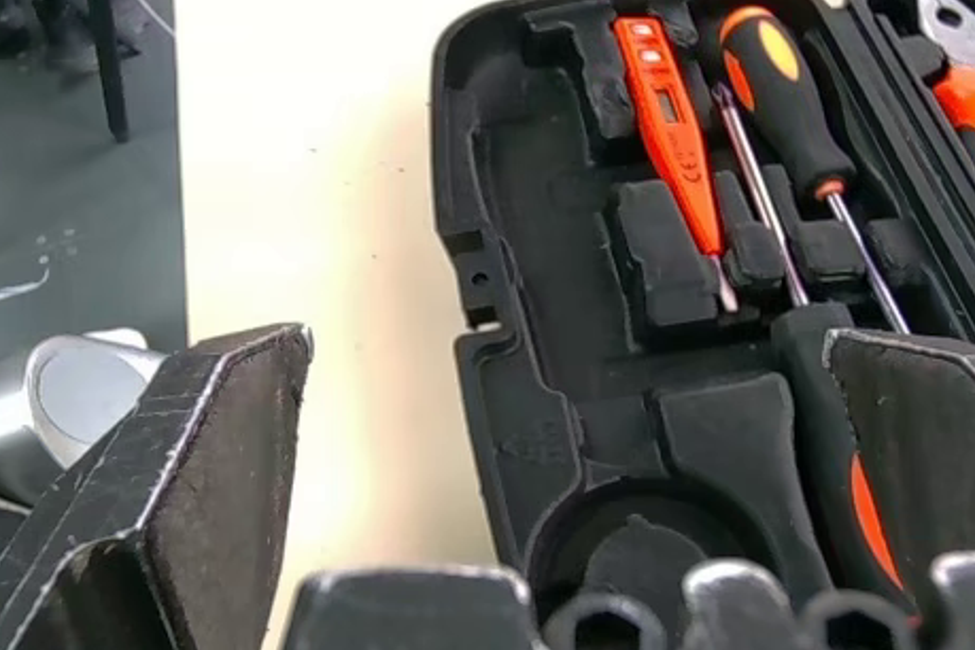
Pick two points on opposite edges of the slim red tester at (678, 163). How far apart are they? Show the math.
Actual size ≈ 1.7 cm
Endpoints: (656, 171), (706, 154)
Size in the image = √((706 − 656)² + (171 − 154)²) = 53 px
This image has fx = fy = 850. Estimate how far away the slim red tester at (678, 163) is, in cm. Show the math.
Distance from the camera = focal length × actual size / size in the image = 850 × 1.7 / 53 = 27.3 cm
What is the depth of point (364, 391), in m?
0.252
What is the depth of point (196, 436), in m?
0.065
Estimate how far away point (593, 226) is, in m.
0.272
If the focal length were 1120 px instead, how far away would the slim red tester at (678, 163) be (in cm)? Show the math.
Distance from the camera = focal length × actual size / size in the image = 1120 × 1.7 / 53 = 35.9 cm
